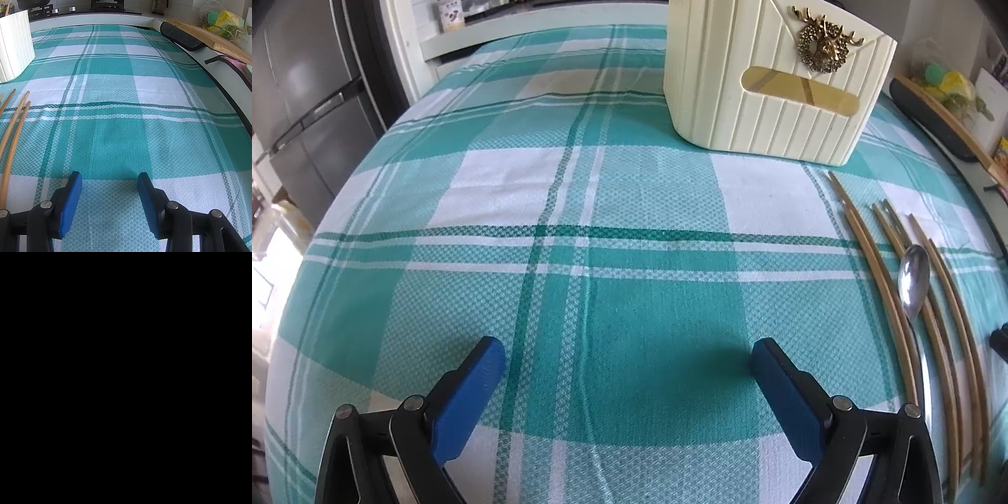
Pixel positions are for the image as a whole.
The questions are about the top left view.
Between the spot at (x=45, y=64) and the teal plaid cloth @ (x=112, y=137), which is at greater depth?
The spot at (x=45, y=64)
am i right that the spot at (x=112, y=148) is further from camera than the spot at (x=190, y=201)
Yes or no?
Yes
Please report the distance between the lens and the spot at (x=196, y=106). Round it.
0.20 metres
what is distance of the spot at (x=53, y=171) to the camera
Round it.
0.12 metres
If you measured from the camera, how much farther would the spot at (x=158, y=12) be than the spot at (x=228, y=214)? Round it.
0.75 metres
